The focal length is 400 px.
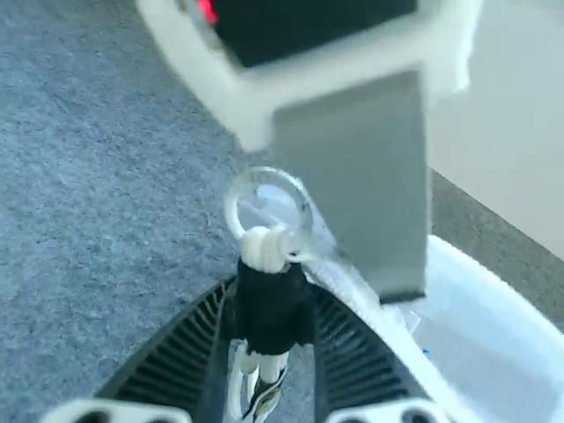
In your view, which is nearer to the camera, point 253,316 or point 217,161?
point 253,316

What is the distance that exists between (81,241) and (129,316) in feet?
0.208

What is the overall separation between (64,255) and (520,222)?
0.467 m

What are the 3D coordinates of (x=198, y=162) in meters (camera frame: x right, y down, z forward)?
(-0.081, -0.043, 0.344)

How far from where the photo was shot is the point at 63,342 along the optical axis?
0.224 meters

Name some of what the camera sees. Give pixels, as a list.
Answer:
- clear ring (263, 207)

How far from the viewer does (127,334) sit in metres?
0.238

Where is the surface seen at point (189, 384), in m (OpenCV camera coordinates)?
(-0.021, 0.035, 0.082)

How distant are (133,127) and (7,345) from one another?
19.6 centimetres

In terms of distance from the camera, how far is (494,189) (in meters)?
0.469

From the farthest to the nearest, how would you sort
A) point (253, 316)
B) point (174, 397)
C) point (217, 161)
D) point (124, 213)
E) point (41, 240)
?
point (217, 161), point (124, 213), point (41, 240), point (253, 316), point (174, 397)

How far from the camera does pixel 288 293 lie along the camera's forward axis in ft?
0.352

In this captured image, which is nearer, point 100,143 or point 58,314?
point 58,314

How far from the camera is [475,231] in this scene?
41.9cm

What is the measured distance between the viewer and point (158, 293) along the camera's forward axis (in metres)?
0.260

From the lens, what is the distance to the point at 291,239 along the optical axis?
0.340ft

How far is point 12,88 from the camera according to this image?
1.068ft
